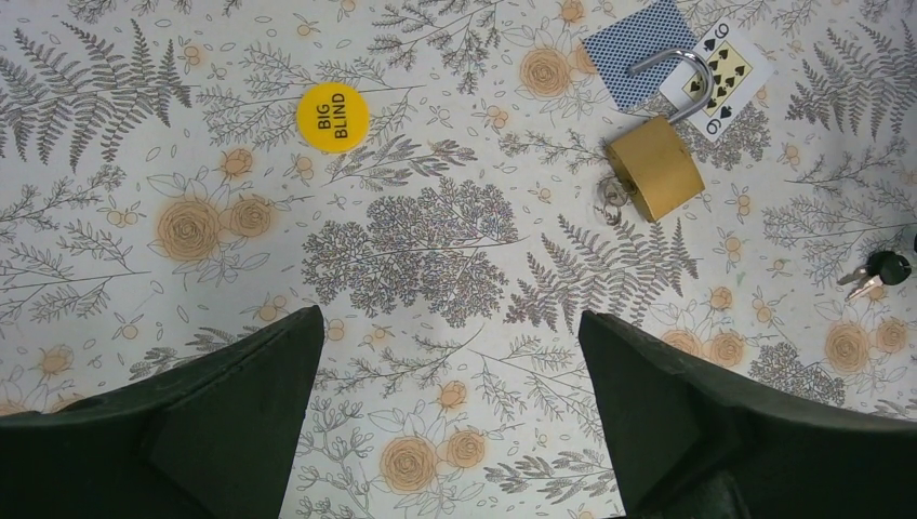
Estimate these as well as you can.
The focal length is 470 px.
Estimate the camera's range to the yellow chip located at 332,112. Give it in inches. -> 12.9
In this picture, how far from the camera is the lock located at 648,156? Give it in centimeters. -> 34.0
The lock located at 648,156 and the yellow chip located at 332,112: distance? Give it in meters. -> 0.230
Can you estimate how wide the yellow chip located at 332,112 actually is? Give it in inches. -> 2.0
